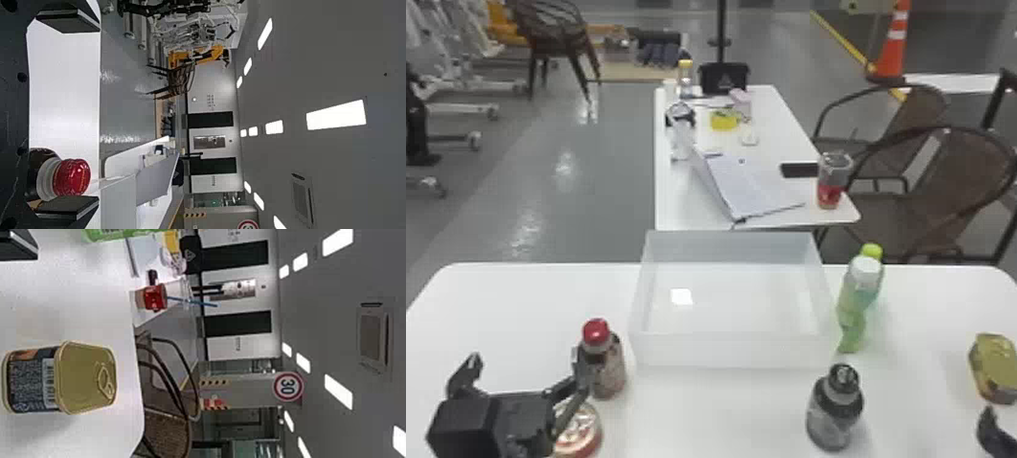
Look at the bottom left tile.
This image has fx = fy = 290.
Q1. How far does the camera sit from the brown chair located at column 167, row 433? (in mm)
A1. Estimated at 1423 mm.

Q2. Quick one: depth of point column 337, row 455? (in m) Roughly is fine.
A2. Depth: 5.12 m.

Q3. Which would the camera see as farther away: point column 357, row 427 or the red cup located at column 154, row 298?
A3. Point column 357, row 427, it's more distant.

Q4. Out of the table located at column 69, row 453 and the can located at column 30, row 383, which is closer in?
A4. The can is nearer the lens.

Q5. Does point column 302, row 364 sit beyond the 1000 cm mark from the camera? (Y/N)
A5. N.

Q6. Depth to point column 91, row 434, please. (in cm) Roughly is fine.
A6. 33 cm.

